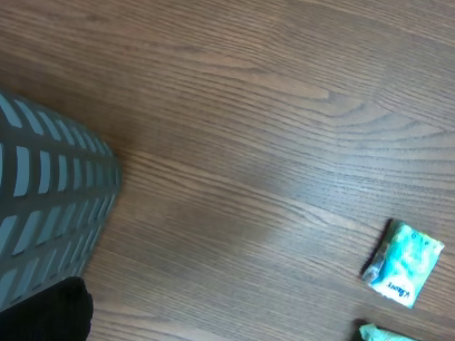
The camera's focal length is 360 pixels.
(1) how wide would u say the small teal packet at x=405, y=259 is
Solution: 2.1 inches wide.
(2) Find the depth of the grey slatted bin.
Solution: That's 6.9 inches.
